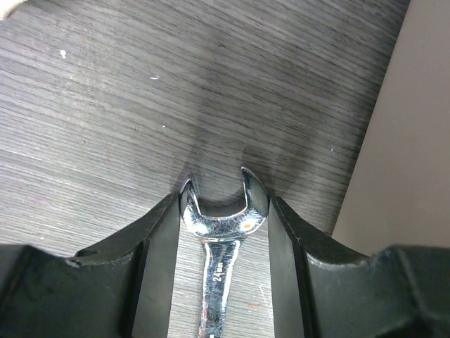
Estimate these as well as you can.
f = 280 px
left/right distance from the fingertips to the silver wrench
right 0.1 centimetres
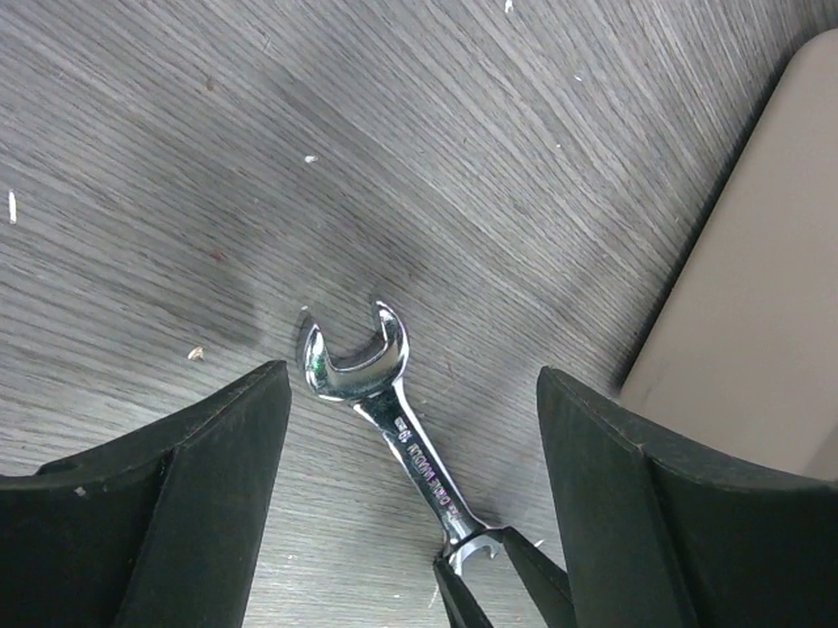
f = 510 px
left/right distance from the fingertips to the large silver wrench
left 1.7 centimetres
